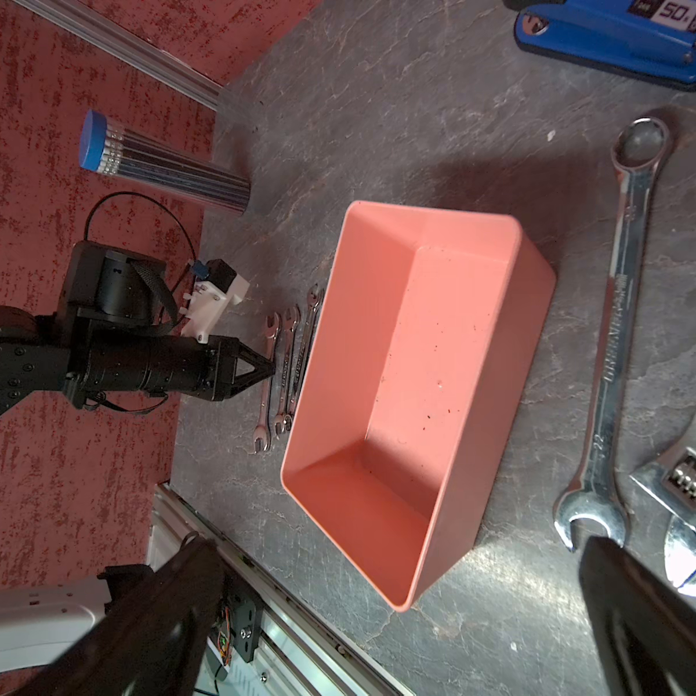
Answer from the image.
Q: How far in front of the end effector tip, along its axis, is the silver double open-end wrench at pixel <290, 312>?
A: 40.5 centimetres along the approach axis.
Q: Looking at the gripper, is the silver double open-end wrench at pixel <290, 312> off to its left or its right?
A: Should be left.
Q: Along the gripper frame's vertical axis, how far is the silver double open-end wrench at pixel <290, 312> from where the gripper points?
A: It's 10.8 centimetres down.
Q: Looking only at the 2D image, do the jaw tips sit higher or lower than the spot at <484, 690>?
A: In the 2D image, the jaw tips appear higher than the spot at <484, 690>.
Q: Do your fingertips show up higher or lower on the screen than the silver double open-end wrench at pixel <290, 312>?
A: In the photo, the fingertips appear lower than the silver double open-end wrench at pixel <290, 312>.
